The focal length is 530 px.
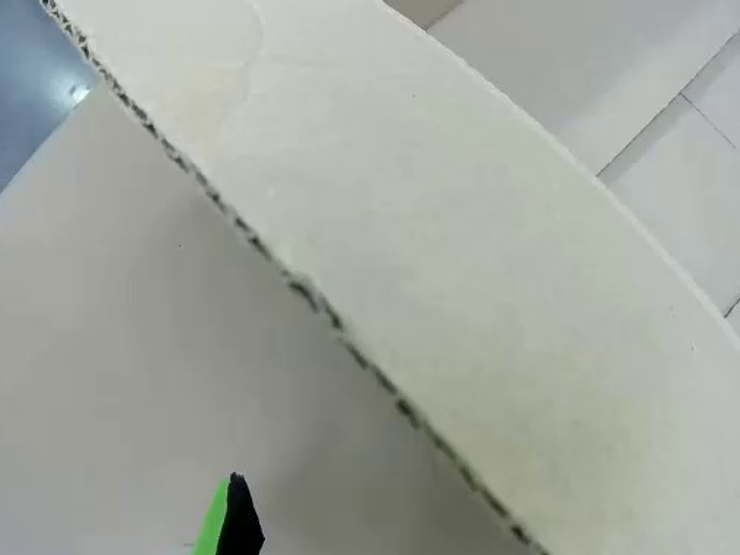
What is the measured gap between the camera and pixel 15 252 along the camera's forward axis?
0.983ft

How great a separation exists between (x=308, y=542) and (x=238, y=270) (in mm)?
144

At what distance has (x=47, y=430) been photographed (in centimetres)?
27.2

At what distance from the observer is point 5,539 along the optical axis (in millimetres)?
266

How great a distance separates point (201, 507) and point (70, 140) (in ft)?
0.818

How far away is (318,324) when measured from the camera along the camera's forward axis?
0.255m

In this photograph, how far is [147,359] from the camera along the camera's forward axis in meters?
0.268

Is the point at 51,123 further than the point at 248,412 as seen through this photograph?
Yes

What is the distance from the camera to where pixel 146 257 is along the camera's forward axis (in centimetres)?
27.9

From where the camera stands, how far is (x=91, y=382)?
272 mm

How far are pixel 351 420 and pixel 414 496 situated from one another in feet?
0.155

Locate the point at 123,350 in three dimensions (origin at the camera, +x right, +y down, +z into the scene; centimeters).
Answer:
(-13.8, 4.0, 27.2)

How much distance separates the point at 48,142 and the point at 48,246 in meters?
0.079

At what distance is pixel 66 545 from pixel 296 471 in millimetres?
167

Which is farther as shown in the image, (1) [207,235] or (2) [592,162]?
(1) [207,235]

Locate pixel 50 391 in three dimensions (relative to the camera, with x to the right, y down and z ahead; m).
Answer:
(-0.196, 0.067, 0.276)

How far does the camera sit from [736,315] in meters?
0.217

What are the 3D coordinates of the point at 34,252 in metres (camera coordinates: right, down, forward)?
(-0.219, -0.019, 0.296)

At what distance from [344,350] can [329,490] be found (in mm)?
69

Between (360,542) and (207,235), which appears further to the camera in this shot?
(207,235)

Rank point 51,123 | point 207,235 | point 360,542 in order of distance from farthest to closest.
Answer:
point 51,123, point 207,235, point 360,542

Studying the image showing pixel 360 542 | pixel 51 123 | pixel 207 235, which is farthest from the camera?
pixel 51 123

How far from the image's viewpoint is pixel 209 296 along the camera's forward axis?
268 mm
